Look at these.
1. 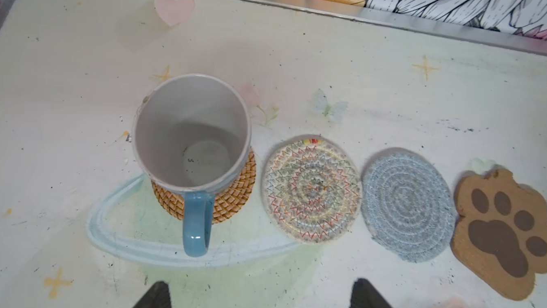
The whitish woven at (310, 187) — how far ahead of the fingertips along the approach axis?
~17.9 cm.

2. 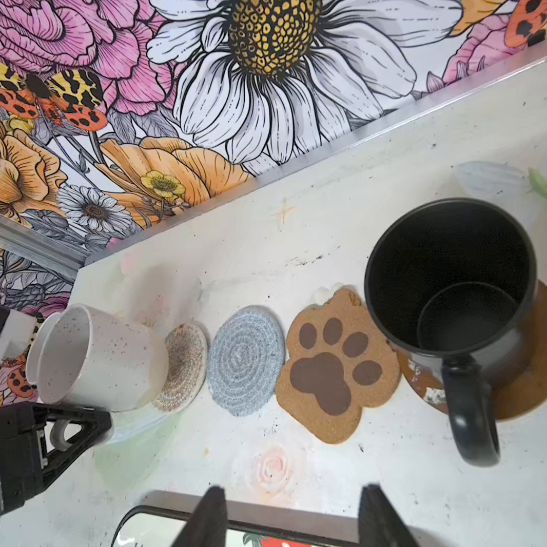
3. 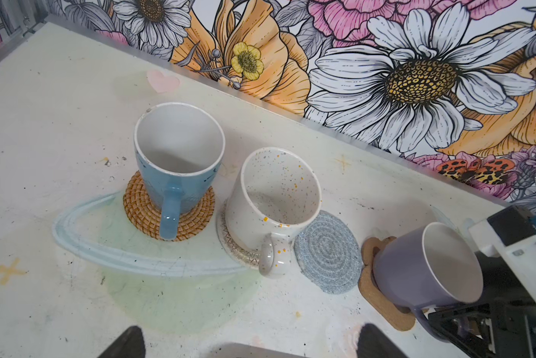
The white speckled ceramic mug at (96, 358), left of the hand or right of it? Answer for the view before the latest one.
Left.

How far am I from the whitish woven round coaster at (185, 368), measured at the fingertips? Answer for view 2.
~34.5 cm.

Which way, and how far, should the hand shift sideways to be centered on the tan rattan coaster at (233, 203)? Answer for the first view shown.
Left: 2.6 cm.

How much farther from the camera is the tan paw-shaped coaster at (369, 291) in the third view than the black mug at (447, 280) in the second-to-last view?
10.0 cm.

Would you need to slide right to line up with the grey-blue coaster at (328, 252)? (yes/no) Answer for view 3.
Yes.

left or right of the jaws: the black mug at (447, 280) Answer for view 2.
Right.

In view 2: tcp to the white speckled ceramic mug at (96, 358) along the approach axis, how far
~20.0 cm.

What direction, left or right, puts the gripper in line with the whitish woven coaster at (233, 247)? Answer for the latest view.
Left.

